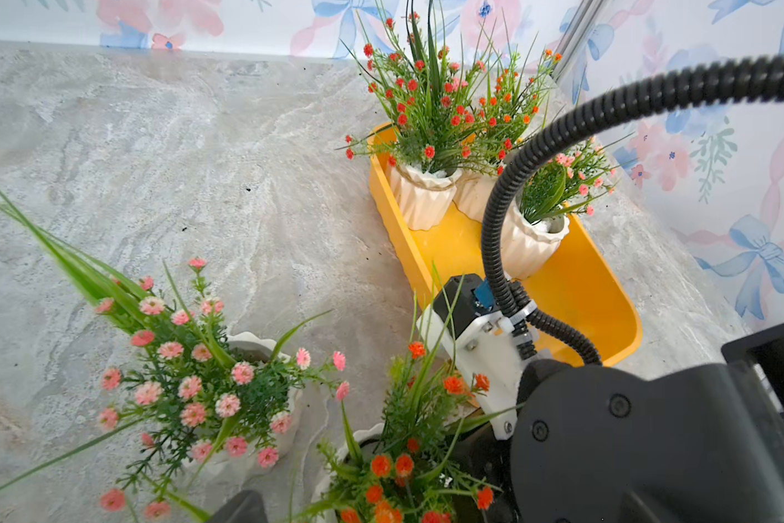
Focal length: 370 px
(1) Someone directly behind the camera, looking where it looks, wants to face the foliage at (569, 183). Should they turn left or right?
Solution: right
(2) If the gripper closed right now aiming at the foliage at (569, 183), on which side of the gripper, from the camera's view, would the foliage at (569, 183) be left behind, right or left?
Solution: right
